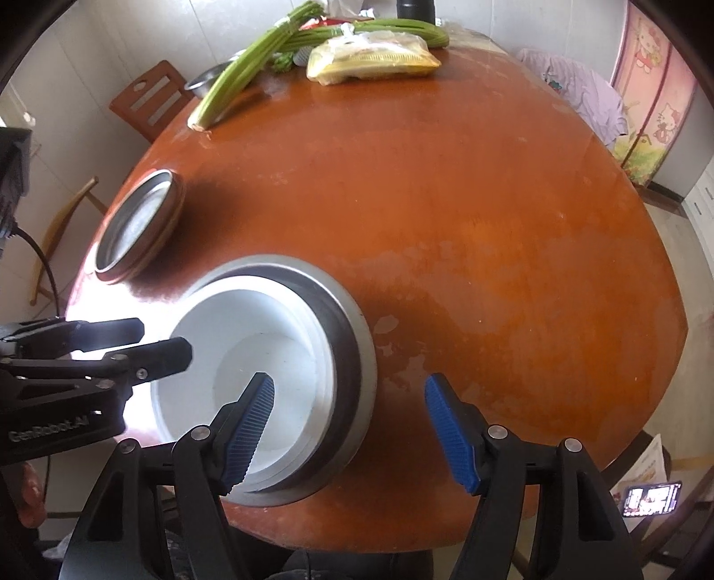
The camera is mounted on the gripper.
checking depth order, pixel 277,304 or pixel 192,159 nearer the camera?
pixel 277,304
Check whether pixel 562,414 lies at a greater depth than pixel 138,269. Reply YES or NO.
NO.
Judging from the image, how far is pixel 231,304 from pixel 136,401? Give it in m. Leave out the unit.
0.161
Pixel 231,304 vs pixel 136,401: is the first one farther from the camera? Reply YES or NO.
NO.
